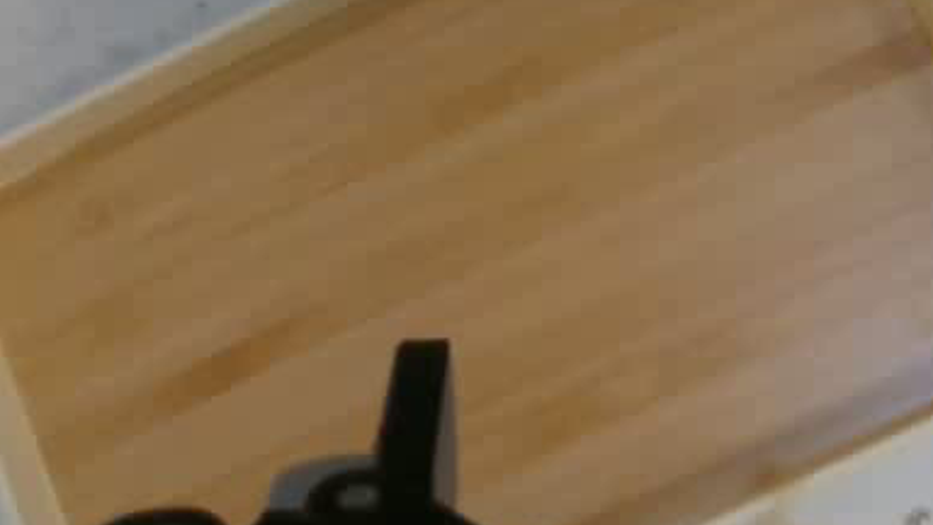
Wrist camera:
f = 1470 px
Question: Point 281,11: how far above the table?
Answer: 0.7 in.

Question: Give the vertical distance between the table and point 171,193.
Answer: 0.0 in.

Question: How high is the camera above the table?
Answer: 16.4 in.

